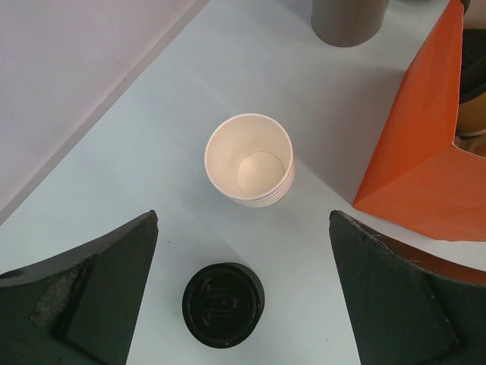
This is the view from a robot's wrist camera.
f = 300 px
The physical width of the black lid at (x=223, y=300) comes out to 0.093 meters.
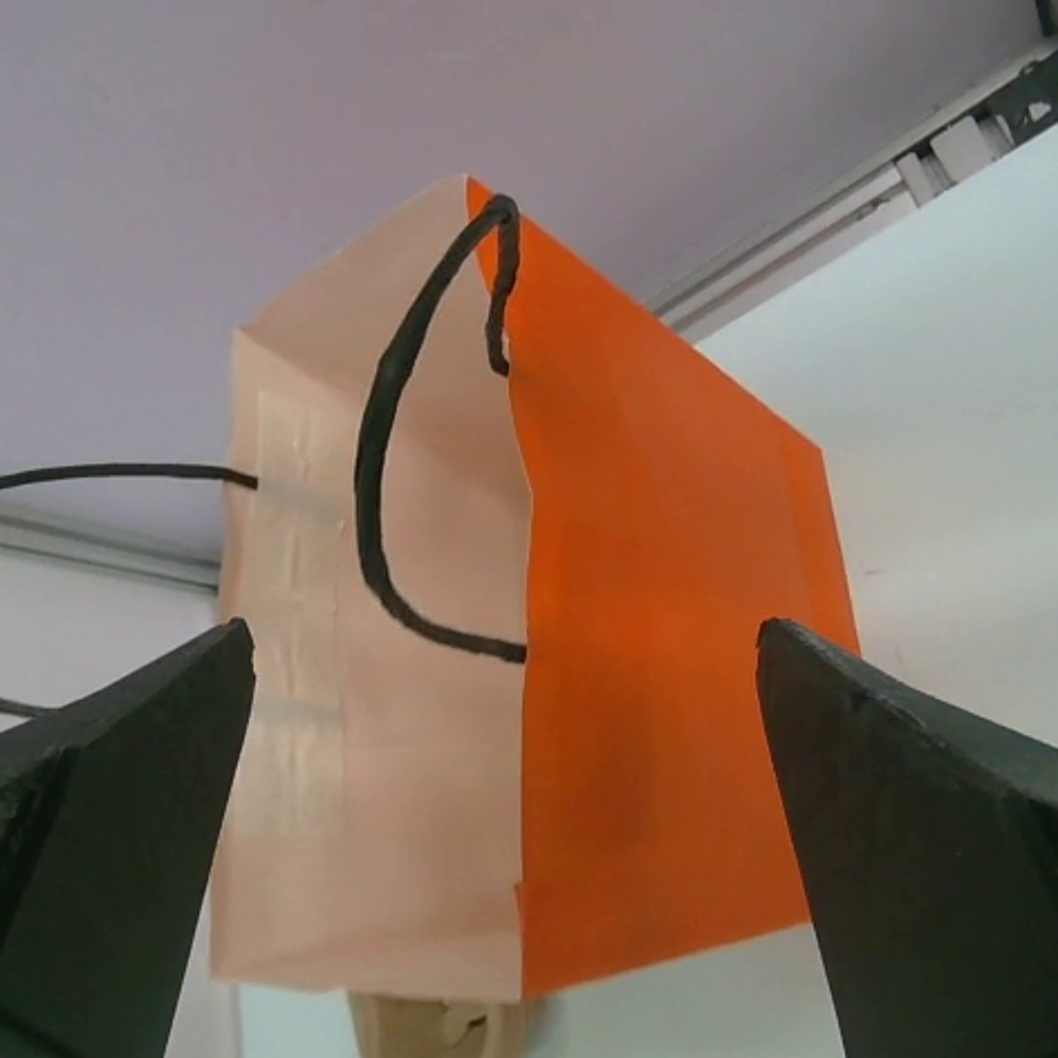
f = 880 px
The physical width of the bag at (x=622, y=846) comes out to 0.191 meters.
